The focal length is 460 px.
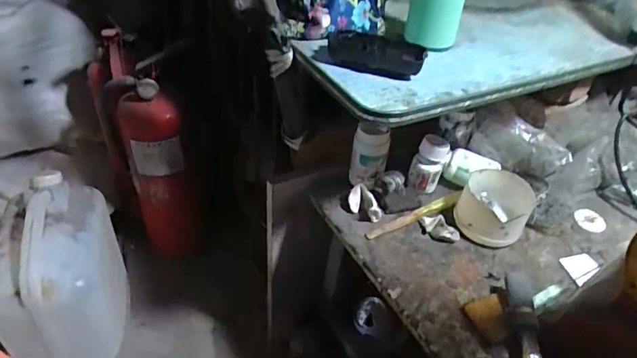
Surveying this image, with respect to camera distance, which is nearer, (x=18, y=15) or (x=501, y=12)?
(x=501, y=12)

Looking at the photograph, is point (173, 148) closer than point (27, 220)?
No

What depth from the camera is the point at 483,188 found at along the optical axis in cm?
64.0

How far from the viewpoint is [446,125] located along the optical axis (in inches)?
26.72

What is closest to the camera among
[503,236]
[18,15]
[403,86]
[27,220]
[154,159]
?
[403,86]

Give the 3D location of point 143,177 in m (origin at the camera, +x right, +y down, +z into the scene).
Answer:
(-0.331, -0.002, 0.869)

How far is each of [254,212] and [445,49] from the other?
19.39 inches

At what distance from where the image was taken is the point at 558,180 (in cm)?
65.5

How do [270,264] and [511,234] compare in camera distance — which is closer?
[511,234]

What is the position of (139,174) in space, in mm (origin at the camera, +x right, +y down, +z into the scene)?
(-341, -8, 876)

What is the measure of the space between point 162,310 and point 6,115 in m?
0.493

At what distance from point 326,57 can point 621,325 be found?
40.4 cm

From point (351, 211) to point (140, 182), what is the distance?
0.464 meters

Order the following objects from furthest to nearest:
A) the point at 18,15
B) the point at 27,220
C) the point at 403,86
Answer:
1. the point at 18,15
2. the point at 27,220
3. the point at 403,86

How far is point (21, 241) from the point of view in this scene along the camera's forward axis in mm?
661

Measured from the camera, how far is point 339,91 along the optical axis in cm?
48.4

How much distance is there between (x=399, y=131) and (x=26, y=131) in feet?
2.438

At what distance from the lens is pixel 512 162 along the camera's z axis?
0.682 m

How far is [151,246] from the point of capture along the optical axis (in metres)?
1.032

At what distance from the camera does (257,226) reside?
0.933 meters

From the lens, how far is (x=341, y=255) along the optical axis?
2.272 ft

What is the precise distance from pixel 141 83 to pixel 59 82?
310 millimetres

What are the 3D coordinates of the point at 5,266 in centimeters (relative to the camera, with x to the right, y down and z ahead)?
(-44.4, 12.5, 65.3)
